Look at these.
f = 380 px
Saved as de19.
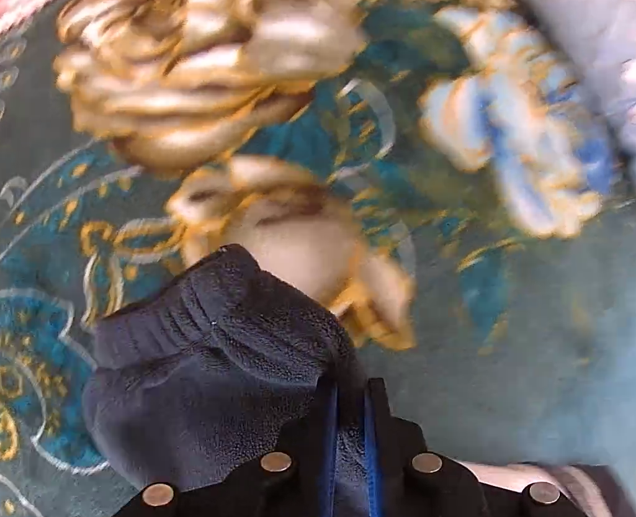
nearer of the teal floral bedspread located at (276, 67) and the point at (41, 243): the point at (41, 243)
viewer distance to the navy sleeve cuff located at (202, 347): 12.8 cm
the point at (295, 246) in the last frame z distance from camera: 18.0 cm
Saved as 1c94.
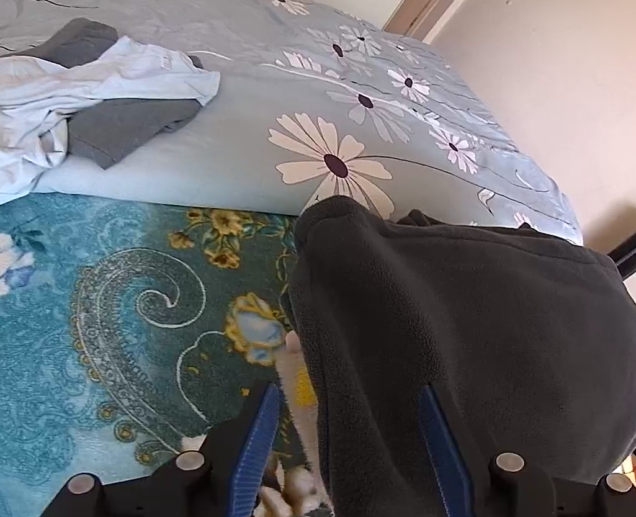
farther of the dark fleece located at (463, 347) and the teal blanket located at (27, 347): the teal blanket
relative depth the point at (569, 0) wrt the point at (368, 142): 101.7 cm
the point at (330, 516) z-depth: 31.5 cm
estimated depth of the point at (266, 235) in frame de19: 17.8 cm
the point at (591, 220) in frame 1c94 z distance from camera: 161.9 cm
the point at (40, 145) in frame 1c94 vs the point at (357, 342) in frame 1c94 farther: the point at (40, 145) in frame 1c94
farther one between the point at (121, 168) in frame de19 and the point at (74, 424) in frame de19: the point at (121, 168) in frame de19
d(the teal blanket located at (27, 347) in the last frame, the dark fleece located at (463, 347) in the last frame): 37.8 cm
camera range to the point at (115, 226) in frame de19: 16.1 cm
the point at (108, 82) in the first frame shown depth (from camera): 17.2 cm
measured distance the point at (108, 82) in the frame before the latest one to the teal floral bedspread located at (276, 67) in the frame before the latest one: 9.5 cm
